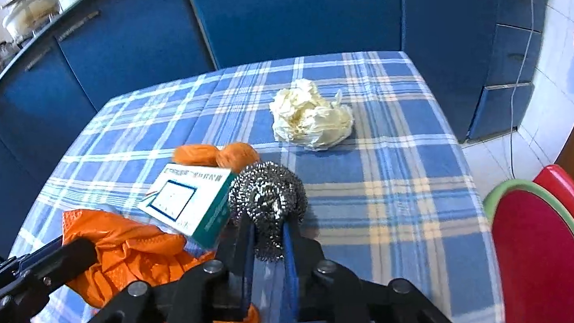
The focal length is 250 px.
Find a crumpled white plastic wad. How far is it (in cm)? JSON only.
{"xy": [309, 116], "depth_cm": 18.4}
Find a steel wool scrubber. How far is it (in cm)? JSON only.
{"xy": [268, 195], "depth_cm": 12.9}
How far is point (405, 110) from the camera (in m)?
0.217
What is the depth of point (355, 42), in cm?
51.3
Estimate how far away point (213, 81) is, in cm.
35.4
